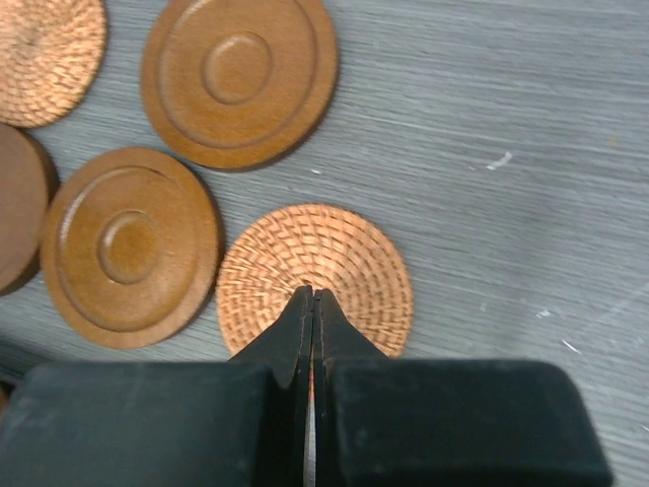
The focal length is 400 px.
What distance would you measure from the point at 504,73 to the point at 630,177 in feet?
0.239

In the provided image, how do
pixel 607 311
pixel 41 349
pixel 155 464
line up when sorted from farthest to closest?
pixel 41 349
pixel 607 311
pixel 155 464

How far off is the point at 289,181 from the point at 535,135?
0.120 meters

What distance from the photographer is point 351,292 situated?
193 mm

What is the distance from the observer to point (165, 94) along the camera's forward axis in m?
0.216

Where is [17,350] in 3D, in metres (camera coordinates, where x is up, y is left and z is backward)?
(-0.062, 0.181, -0.237)

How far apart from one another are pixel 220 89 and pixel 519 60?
15.0 cm

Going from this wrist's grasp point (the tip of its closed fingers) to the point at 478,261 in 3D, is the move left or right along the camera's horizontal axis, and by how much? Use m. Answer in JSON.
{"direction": "right", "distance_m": 0.076}

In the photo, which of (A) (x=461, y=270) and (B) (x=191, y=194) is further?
(B) (x=191, y=194)

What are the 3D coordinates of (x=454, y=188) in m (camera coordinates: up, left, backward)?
(0.029, -0.065, -0.190)

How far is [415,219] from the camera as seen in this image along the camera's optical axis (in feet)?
0.633

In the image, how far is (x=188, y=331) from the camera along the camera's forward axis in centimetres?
21.4

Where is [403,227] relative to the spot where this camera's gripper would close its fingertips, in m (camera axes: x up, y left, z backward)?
(0.028, -0.043, -0.044)

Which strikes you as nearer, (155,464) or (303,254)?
(155,464)

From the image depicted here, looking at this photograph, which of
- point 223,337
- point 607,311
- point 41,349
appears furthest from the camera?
point 41,349

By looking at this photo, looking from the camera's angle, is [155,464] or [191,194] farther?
[191,194]

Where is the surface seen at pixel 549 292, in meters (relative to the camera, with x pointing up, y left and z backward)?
(-0.020, -0.104, -0.178)

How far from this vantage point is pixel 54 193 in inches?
9.17

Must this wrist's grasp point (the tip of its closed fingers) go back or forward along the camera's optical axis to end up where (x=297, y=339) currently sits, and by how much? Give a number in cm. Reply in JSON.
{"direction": "back", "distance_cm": 5.6}

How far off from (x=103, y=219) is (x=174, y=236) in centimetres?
4.6

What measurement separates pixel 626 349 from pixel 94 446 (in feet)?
0.679

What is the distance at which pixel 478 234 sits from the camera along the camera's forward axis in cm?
18.6

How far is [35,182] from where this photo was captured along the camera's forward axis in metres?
0.231

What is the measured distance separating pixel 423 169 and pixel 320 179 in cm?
5.1

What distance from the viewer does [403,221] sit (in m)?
0.194

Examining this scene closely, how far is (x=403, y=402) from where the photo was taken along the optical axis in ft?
0.107

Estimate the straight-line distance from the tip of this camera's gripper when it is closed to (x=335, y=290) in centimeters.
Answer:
4.7
